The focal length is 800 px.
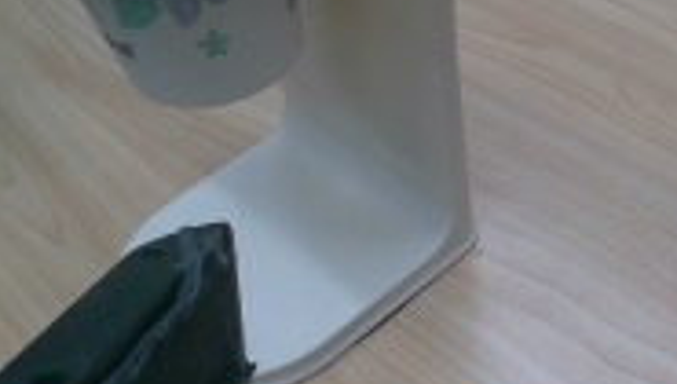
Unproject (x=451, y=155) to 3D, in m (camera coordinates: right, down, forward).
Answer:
(0.040, -0.013, 0.271)

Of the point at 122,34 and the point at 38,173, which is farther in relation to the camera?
the point at 38,173

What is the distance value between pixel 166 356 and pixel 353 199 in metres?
0.244

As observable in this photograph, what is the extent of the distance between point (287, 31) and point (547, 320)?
13.6cm

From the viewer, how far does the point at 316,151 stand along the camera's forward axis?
33.9cm

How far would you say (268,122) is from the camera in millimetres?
382

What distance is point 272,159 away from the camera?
0.346 metres

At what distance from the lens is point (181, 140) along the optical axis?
0.382 m

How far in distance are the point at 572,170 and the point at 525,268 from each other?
0.058 metres

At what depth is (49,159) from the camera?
1.272 feet

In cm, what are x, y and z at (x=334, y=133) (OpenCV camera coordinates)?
(0.0, -2.4, 32.8)

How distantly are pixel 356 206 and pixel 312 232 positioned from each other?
2.0 centimetres

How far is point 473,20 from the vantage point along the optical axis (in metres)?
0.417

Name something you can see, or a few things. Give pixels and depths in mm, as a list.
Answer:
- lowest flowered cup (184,1): 206 mm
- white stand (378,42): 261 mm

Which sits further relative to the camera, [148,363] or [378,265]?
[378,265]

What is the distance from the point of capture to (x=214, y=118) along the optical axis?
0.390m

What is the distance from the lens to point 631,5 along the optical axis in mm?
405

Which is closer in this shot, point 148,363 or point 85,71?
point 148,363
